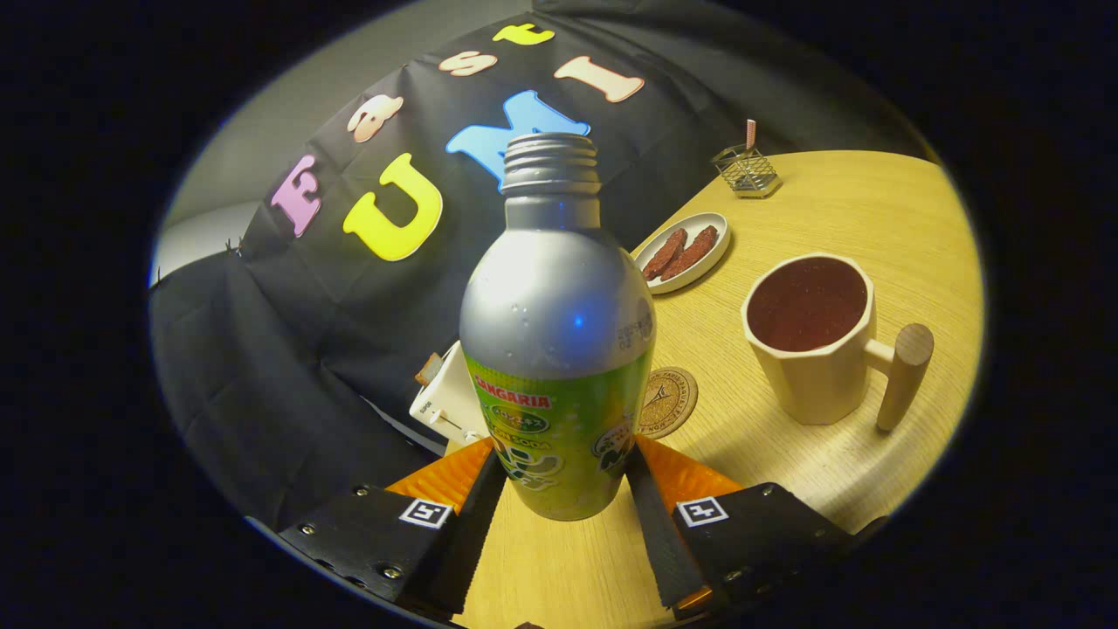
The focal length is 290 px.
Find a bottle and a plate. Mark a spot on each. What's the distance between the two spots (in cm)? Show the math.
Bottle: at (557, 349), depth ≈ 7.2 cm
Plate: at (706, 261), depth ≈ 34.6 cm
Gap in the image plane ≈ 21.5 cm
Depth gap = 34.6 - 7.2 = 27.4 cm
Distance = √(gap in the image plane² + depth gap²) = √(21.5² + 27.4²) = 34.8 cm
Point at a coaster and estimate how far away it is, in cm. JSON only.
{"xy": [667, 402], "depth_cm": 24.4}
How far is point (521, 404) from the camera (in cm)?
8.1
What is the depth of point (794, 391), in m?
0.107
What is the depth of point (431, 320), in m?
0.715
